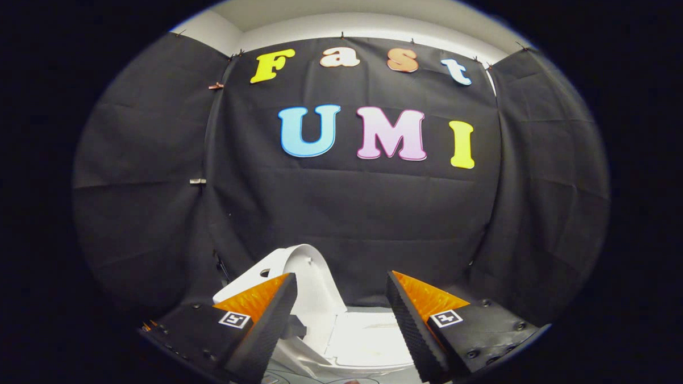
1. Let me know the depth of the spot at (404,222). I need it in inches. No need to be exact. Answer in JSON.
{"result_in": 36}
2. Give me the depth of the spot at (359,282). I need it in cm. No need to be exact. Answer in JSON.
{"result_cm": 99}
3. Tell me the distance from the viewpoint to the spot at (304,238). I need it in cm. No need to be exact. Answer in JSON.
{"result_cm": 98}
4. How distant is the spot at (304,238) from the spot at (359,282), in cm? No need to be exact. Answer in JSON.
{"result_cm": 46}
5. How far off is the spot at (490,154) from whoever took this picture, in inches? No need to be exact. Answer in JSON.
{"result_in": 34}
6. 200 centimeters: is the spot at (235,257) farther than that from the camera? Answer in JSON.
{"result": false}
